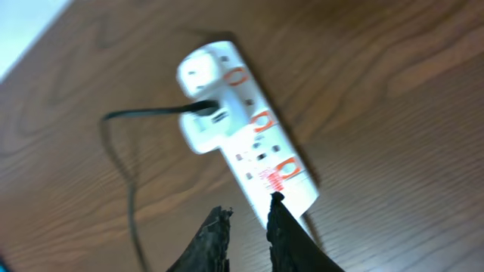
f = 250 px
range to the white adapter from gripper tips ... 16.2cm
